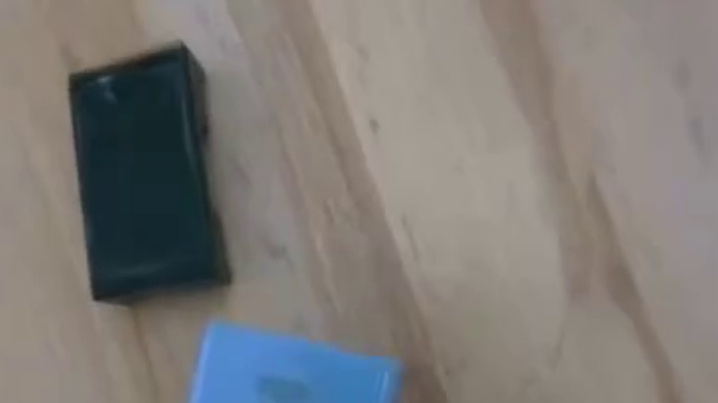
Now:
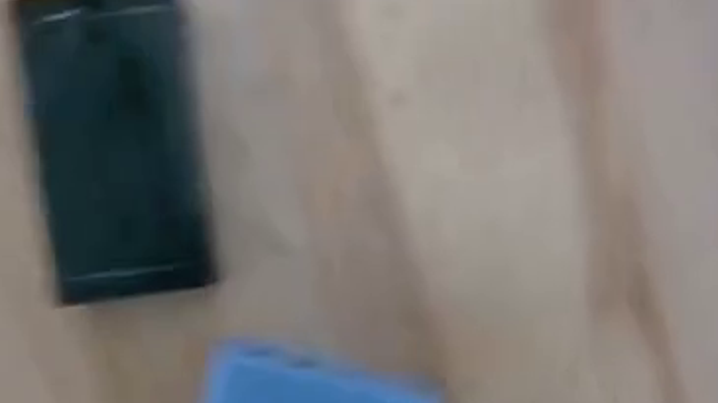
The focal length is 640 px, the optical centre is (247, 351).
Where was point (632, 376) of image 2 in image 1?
[619, 357]
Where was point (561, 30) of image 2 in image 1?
[516, 52]
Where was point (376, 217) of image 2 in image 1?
[362, 223]
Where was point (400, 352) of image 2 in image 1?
[389, 341]
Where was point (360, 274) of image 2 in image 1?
[350, 273]
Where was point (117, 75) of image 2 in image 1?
[139, 121]
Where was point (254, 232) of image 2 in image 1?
[259, 243]
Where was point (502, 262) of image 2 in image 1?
[479, 255]
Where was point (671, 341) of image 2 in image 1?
[656, 321]
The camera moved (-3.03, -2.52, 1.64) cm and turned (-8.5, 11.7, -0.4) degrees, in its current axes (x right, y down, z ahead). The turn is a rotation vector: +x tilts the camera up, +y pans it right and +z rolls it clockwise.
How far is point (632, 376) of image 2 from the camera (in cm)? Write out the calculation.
Same point in image 1: (619, 357)
Lens distortion: small
With the camera's turn undone = (619, 357) rotated by (8.5, -11.7, 0.4) degrees = (463, 267)
Shift in x = 463 − 632 = -169 px
Pixels from centre = 463 − 247 = 216 px
Depth = (focal length × move right − pixels from centre × move ahead) / shift = (640 × (-3.03) − 216 × 1.64) / (-169) = (-1939.2 − 354.24) / (-169) = -2293.44 / (-169) = 13.6 cm
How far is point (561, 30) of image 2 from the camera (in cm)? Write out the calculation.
Same point in image 1: (516, 52)
Lens distortion: small
With the camera's turn undone = (516, 52) rotated by (8.5, -11.7, 0.4) degrees = (390, -47)
Shift in x = 390 − 561 = -171 px
Pixels from centre = 390 − 247 = 143 px
Depth = (focal length × move right − pixels from centre × move ahead) / shift = (640 × (-3.03) − 143 × 1.64) / (-171) = (-1939.2 − 234.52) / (-171) = -2173.72 / (-171) = 12.7 cm
